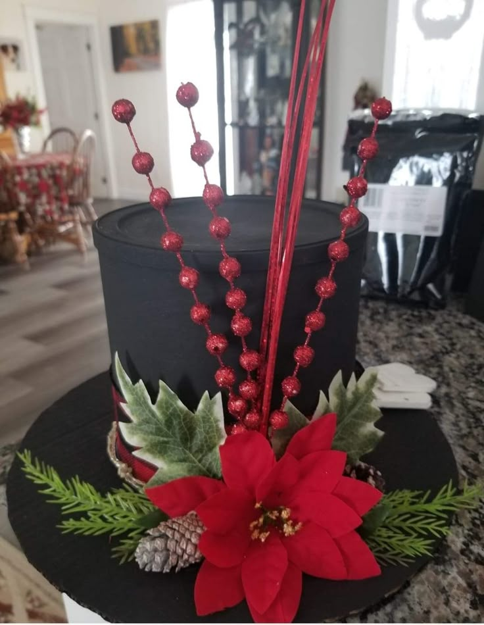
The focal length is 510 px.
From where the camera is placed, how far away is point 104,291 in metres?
0.53

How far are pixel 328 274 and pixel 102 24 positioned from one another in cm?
590

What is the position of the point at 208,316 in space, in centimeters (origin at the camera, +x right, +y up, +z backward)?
(-3, 0, -43)

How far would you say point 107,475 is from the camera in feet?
1.82

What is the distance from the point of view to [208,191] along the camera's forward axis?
41cm

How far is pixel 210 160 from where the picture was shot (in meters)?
0.41

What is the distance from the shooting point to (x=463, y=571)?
0.46m

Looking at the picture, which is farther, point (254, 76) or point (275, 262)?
point (254, 76)

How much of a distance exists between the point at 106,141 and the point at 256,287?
18.9 feet

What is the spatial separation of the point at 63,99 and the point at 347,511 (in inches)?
248

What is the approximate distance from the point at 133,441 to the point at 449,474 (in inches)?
13.0

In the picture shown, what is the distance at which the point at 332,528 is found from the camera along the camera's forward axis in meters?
0.41

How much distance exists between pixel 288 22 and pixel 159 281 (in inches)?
125

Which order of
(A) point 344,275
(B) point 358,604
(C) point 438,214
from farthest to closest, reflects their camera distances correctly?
(C) point 438,214 → (A) point 344,275 → (B) point 358,604

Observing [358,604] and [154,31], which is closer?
[358,604]

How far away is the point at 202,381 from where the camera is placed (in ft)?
1.58

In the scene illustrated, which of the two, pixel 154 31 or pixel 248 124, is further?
pixel 154 31

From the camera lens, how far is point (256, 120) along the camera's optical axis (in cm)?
342

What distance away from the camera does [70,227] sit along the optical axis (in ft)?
13.0

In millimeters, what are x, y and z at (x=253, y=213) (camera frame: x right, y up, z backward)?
(14, 121, -625)

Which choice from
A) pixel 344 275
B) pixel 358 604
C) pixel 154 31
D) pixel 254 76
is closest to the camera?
pixel 358 604

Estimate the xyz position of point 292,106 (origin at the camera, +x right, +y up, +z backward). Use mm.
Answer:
(38, 156, -389)

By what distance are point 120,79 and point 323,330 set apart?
18.6 feet
